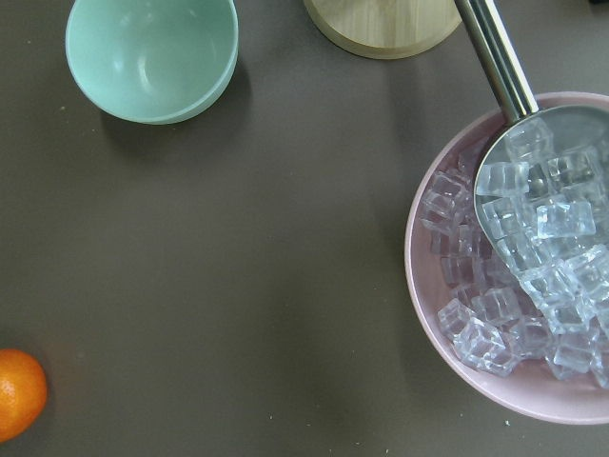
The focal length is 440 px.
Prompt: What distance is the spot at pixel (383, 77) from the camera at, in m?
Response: 0.378m.

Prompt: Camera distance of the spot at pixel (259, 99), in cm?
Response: 38.5cm.

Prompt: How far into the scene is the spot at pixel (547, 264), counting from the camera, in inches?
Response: 10.8in.

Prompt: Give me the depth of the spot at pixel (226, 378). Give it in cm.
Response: 37.1cm.

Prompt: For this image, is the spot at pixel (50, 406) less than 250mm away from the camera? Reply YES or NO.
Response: NO.

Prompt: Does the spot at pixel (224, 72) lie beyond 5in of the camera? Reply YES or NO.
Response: YES.

